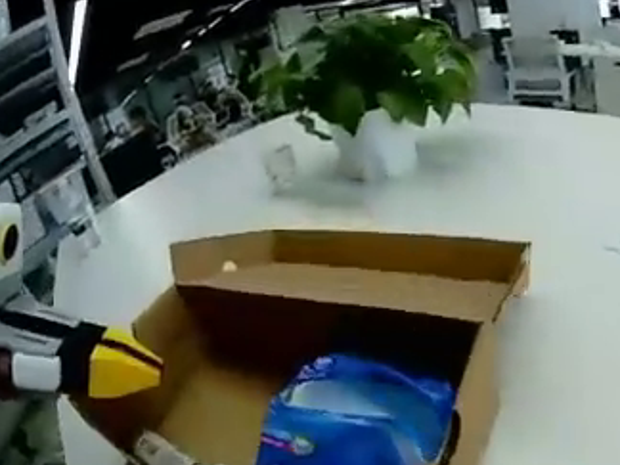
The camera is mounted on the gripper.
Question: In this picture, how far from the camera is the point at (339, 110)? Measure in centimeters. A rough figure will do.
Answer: 55cm

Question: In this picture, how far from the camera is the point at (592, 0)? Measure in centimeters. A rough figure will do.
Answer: 362cm

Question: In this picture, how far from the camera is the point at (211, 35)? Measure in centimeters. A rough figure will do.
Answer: 566cm

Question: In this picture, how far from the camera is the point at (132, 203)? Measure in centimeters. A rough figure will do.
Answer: 128cm

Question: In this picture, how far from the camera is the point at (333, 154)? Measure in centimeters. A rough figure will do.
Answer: 95cm

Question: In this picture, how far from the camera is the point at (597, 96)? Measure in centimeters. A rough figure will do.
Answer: 232cm

